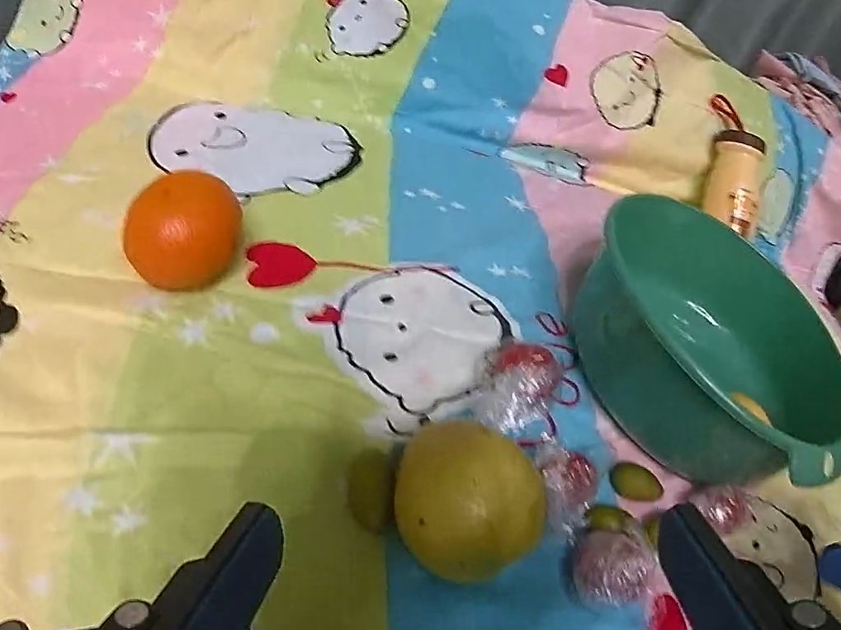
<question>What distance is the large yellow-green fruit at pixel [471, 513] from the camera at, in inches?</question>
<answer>6.4 inches</answer>
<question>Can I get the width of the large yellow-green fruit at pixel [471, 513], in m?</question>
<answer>0.053 metres</answer>
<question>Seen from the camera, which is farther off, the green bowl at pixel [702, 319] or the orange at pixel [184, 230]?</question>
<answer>the green bowl</answer>
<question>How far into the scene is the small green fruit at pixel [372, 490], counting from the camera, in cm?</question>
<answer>18.9 centimetres</answer>
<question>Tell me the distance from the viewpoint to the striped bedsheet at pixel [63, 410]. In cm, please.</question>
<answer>15.9 centimetres</answer>
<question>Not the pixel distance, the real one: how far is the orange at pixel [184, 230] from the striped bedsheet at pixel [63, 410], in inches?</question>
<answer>3.9 inches</answer>
